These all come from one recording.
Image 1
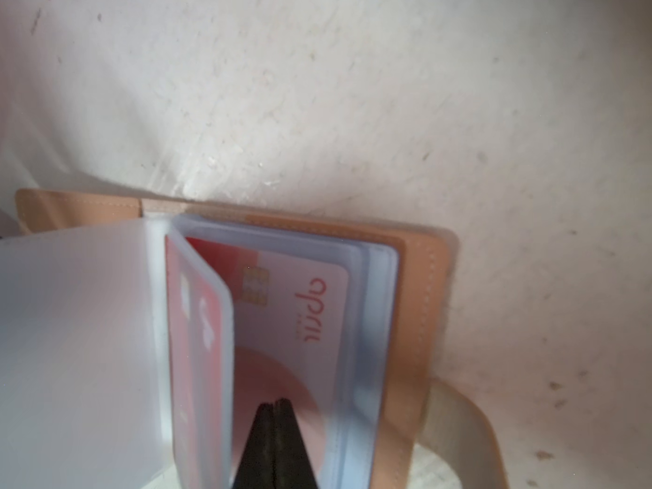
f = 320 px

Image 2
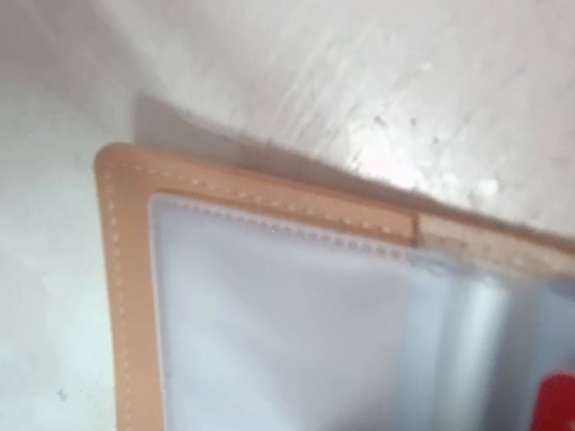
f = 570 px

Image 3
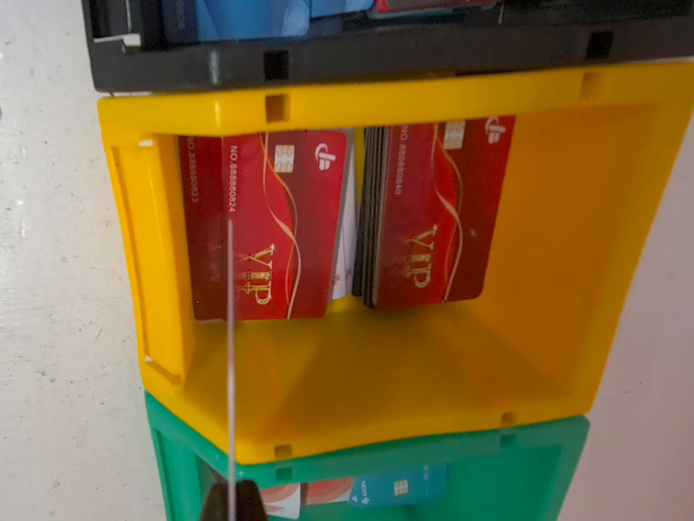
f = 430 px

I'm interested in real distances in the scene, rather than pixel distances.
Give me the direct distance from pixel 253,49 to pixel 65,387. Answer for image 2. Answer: 102 mm.
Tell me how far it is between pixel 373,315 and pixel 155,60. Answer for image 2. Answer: 54 mm.
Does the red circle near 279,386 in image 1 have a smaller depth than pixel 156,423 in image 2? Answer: Yes.
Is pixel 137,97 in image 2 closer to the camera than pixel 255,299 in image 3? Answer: Yes.
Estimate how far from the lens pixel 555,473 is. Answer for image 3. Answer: 204 mm.
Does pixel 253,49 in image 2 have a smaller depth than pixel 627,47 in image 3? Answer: Yes.
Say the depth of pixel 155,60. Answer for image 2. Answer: 97 mm.
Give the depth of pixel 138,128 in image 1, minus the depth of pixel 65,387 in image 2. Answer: -47 mm.
